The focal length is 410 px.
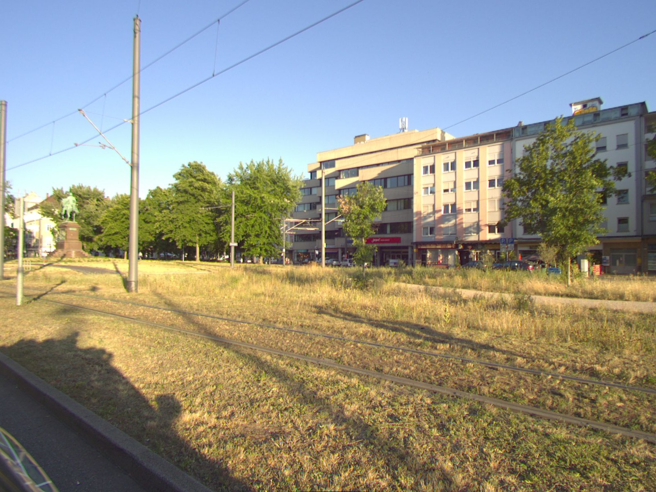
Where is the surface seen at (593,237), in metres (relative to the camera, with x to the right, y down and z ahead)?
(10.29, -0.33, 15.68)

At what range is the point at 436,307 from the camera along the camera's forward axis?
10.7 metres

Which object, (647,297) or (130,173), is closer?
(647,297)

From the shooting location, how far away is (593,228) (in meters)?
16.4

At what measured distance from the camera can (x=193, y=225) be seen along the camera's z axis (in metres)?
65.4

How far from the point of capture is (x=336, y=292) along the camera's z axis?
17.0m

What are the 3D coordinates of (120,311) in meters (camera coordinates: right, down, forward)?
(-5.86, 1.81, 11.68)

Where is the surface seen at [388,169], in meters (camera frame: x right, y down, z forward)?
(10.60, -12.82, 70.80)

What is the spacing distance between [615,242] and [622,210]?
3.37 meters

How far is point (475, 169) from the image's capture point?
5480cm

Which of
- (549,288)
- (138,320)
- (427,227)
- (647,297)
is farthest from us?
(427,227)

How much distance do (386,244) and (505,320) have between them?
61.7 meters

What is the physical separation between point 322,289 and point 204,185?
52519mm

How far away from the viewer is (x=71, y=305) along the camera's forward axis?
13177 mm

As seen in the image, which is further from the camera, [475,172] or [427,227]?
[427,227]

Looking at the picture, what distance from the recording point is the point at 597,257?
44.8m

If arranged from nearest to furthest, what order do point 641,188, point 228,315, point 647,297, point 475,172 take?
point 228,315 → point 647,297 → point 641,188 → point 475,172

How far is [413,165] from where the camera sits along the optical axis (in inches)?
2407

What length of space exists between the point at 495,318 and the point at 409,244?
58.8 metres

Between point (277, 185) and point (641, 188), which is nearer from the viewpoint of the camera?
point (641, 188)

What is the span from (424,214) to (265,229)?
2359cm

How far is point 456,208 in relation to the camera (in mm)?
56410

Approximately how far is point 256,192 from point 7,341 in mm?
53240
